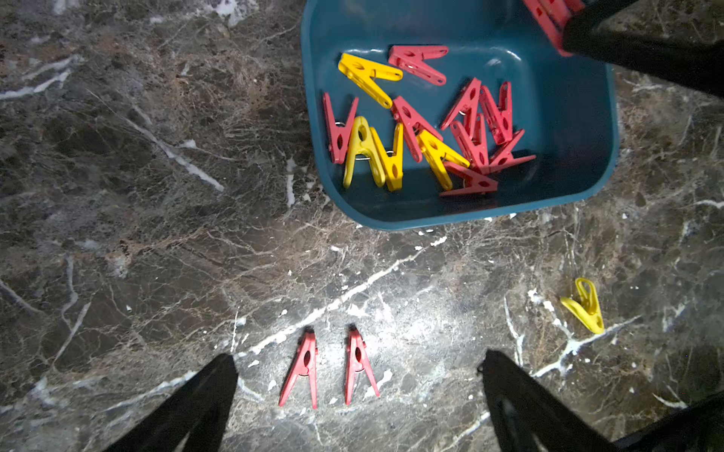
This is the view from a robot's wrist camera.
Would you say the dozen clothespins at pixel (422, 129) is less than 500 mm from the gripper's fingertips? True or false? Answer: True.
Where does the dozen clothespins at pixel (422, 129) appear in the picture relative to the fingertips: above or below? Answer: Above.
